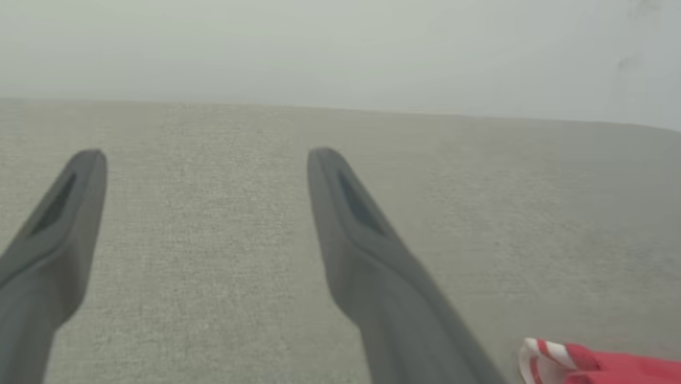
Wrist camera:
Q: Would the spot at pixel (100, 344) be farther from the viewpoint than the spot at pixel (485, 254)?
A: no
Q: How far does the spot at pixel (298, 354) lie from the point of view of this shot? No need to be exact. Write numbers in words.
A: twenty-five centimetres
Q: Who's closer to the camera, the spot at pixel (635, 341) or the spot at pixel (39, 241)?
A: the spot at pixel (39, 241)
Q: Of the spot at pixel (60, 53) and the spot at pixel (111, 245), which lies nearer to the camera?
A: the spot at pixel (111, 245)
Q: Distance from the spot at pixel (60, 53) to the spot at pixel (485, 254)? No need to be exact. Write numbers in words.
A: forty-eight centimetres
